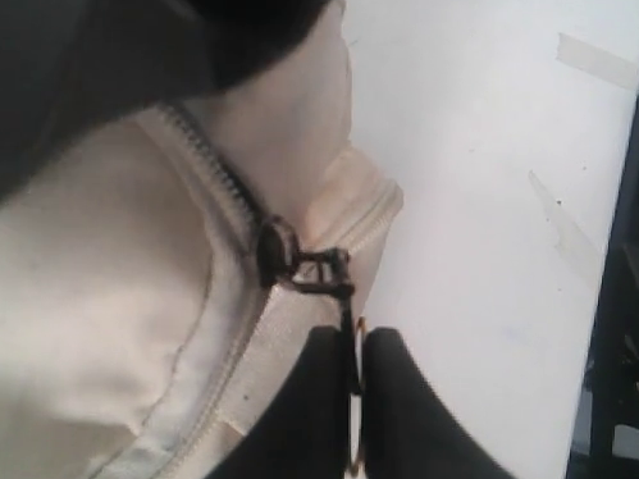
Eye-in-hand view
Input: Find the distance between the white table at [489, 158] and the camera. Answer in a sentence.
Output: The distance from the camera to the white table at [489, 158] is 35.8 centimetres.
Input: does the point at [594, 108] exceed 20 centimetres in distance from the camera
Output: Yes.
Input: In three-dimensional space, how far apart are the white table at [489, 158] and the point at [594, 108]? Answer in a sentence.
Output: The real-world distance between the white table at [489, 158] and the point at [594, 108] is approximately 8.2 centimetres.
